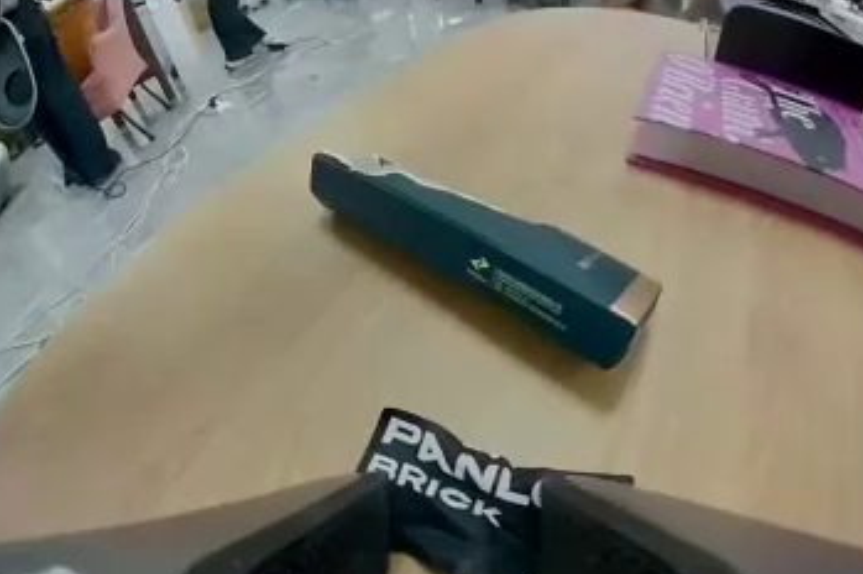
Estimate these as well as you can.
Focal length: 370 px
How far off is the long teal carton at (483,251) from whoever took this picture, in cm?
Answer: Relative to the camera, the long teal carton at (483,251) sits at a depth of 13.4 cm.
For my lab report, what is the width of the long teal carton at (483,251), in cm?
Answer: A grasp on the long teal carton at (483,251) requires a jaw opening of about 3.3 cm.
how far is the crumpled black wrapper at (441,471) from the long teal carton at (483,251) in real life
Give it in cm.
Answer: A string stretched from the long teal carton at (483,251) to the crumpled black wrapper at (441,471) would measure 7.8 cm.
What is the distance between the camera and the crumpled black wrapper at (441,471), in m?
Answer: Looking through the camera, the crumpled black wrapper at (441,471) is about 0.119 m away.
